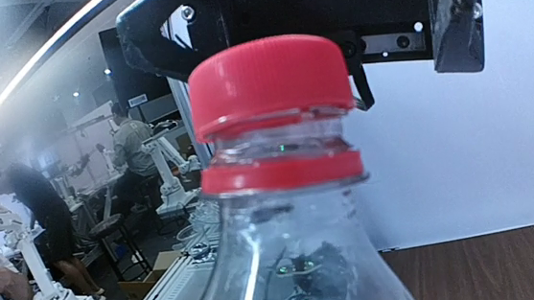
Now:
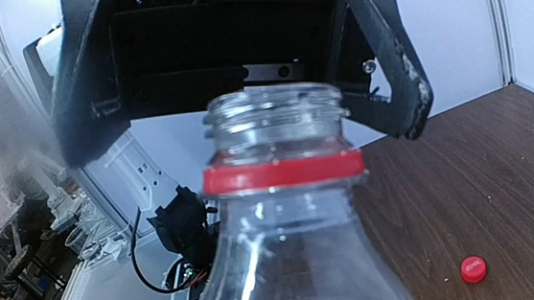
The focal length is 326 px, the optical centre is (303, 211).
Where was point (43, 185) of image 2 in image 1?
[161, 170]
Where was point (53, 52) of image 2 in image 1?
hidden
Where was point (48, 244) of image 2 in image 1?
[136, 217]
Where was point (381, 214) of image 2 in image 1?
out of view
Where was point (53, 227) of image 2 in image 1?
[158, 211]
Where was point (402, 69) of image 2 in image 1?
moved
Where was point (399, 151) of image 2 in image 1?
[520, 249]
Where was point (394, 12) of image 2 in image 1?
moved
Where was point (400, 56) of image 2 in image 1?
moved
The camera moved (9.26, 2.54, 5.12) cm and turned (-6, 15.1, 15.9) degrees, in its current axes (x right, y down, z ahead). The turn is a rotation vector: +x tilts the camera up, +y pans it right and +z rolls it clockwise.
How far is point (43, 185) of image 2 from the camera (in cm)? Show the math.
Match in image 1: (161, 170)
Lens distortion: too large to triangulate
Depth ≈ 103.3 cm
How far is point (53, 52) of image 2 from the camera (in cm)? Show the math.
Match in image 1: hidden, so can't triangulate
Depth ≈ 26.6 cm
